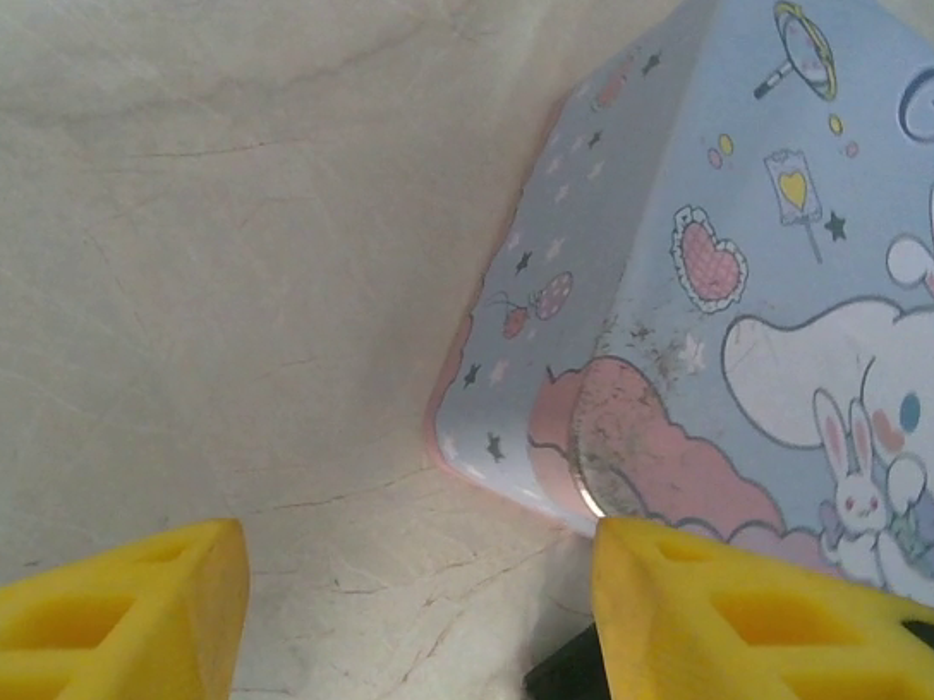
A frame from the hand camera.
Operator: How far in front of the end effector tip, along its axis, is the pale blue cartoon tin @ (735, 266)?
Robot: Approximately 46 millimetres
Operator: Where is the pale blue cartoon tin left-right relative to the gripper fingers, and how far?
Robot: 58 millimetres to the right
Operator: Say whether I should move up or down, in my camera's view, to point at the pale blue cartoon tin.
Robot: Up
